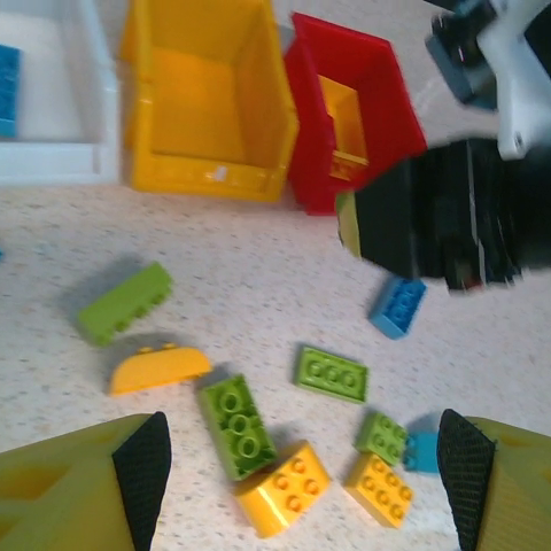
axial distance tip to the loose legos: 0.225 m
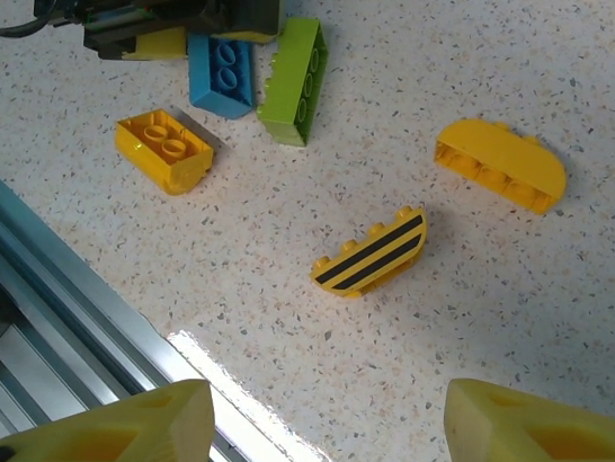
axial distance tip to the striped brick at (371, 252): 0.118 m
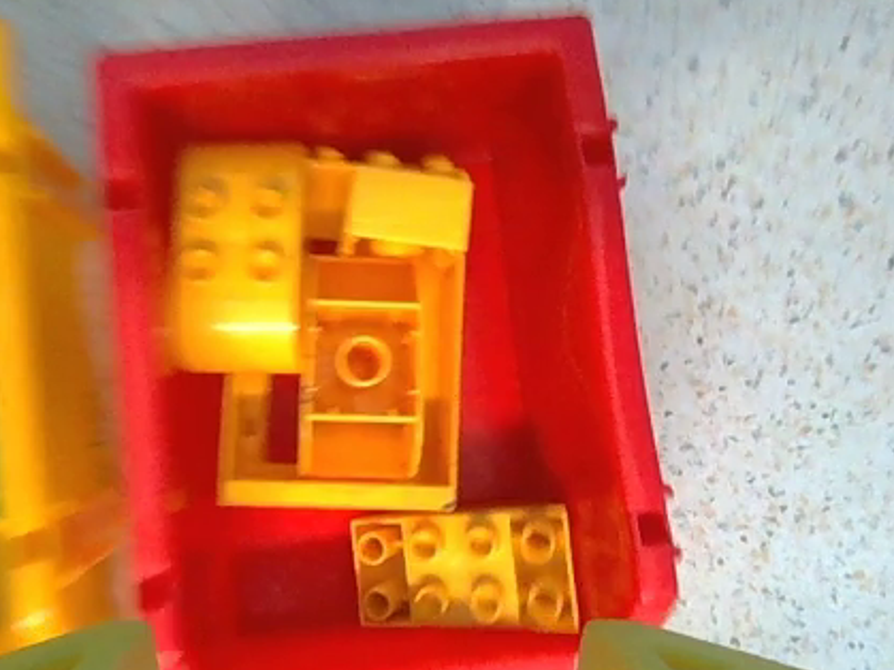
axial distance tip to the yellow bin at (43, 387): 0.101 m
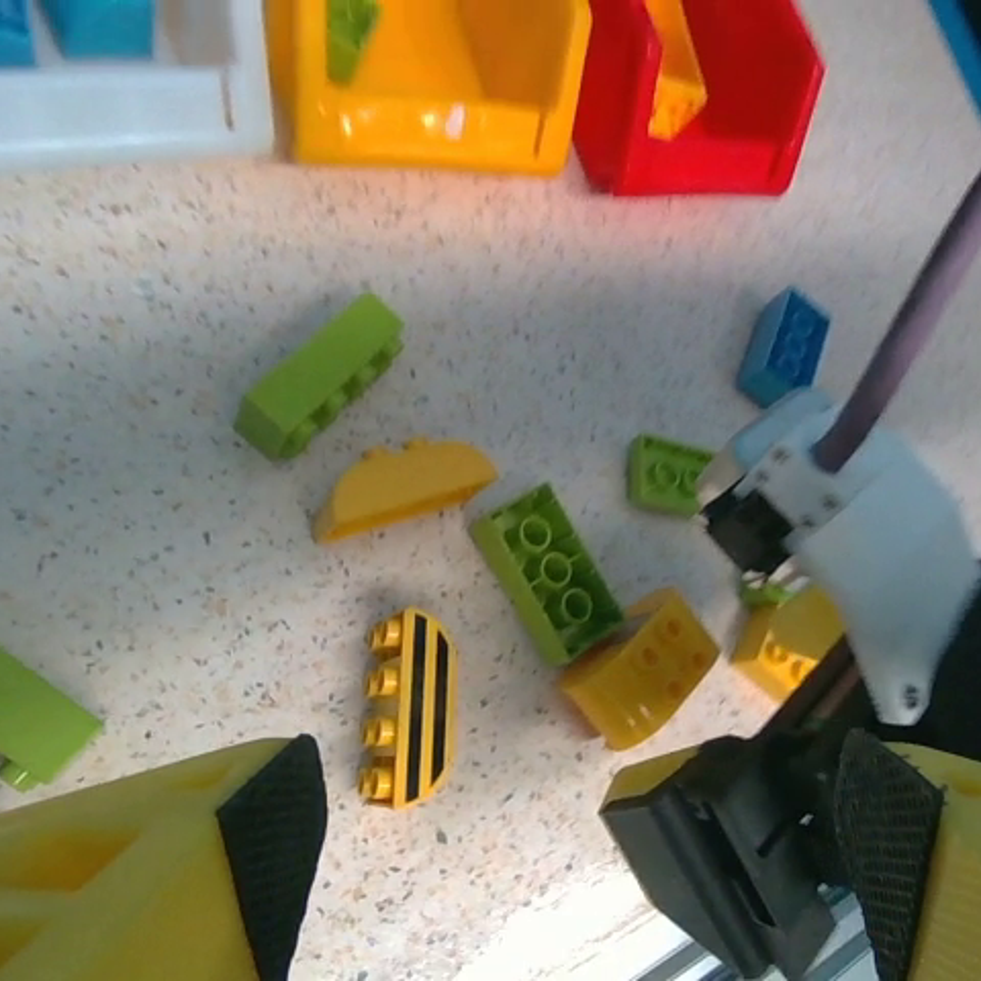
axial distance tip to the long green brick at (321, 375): 0.193 m
